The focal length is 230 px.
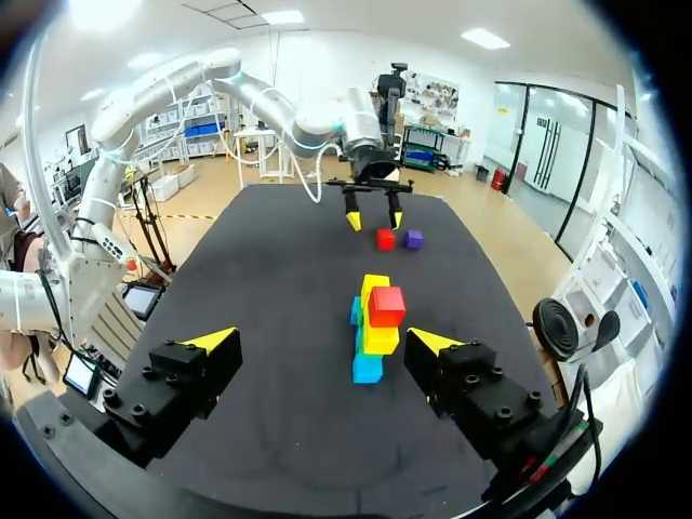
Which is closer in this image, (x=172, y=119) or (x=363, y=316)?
(x=363, y=316)

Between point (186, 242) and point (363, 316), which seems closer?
point (363, 316)

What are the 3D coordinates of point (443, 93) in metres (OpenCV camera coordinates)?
(2.226, -3.142, 3.314)

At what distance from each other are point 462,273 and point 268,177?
2900 mm

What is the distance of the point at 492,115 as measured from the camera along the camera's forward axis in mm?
3336

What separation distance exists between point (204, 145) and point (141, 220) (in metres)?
3.46

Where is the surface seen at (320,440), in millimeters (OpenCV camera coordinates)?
(-12, 206, 187)

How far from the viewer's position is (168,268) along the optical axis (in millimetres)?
1303

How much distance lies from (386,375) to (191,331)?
282 millimetres

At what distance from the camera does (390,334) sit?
210 millimetres

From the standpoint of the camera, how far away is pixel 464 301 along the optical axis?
36.2 centimetres

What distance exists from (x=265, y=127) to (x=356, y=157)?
218.5 cm

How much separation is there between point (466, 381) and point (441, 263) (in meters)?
0.44

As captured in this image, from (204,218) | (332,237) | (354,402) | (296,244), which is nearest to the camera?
(354,402)

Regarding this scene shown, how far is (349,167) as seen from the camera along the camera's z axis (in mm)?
3403

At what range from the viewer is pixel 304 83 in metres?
3.31

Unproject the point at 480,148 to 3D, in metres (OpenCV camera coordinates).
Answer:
(3.264, -2.264, 3.850)

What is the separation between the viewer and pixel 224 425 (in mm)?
184

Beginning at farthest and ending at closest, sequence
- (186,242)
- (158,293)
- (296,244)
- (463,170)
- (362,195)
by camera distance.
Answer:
1. (463,170)
2. (186,242)
3. (158,293)
4. (362,195)
5. (296,244)

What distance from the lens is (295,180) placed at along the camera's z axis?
289.0cm

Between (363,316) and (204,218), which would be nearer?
(363,316)

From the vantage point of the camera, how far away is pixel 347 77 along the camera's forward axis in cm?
323.3

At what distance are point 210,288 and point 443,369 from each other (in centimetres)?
38.1
